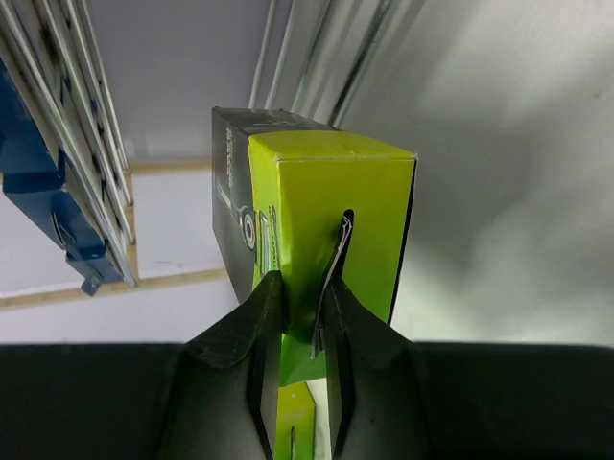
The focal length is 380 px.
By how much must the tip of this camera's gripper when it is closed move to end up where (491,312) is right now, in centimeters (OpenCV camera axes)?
(8.9, 2.0, 2.4)

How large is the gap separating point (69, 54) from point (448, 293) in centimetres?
26.9

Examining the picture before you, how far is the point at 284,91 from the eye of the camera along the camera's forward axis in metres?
0.409

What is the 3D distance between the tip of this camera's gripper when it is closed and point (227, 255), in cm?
10.7

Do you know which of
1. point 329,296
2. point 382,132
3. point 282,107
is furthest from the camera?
point 282,107

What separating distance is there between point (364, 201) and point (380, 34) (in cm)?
15.5

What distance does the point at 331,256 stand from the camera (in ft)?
0.434

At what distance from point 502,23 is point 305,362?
0.158m

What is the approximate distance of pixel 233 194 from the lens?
0.203m

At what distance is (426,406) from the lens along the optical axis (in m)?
0.030

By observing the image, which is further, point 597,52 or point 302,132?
point 302,132

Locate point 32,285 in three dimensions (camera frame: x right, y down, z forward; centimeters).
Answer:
(-32.1, 6.6, 44.0)

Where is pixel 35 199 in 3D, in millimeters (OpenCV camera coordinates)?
(-171, -18, 237)

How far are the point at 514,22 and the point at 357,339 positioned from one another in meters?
0.142

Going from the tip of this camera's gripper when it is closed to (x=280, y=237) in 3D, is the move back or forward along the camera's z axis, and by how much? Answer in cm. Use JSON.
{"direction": "back", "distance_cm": 2.2}

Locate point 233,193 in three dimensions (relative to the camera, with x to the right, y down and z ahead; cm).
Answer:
(-3.8, -1.9, 20.3)

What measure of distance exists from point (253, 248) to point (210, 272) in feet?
1.132

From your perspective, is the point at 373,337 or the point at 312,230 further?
the point at 312,230

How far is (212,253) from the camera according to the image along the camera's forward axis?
51.9cm

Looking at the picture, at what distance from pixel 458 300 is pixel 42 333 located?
0.451 meters

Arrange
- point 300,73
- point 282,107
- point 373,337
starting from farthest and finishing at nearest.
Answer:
point 282,107 > point 300,73 > point 373,337

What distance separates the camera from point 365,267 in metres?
0.140

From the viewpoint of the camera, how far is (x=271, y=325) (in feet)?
0.300

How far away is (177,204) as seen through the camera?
544 mm

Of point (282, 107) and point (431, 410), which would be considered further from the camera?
point (282, 107)

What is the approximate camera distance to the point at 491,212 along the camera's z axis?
167mm

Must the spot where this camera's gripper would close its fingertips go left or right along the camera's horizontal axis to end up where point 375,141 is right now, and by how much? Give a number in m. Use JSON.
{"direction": "right", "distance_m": 0.031}
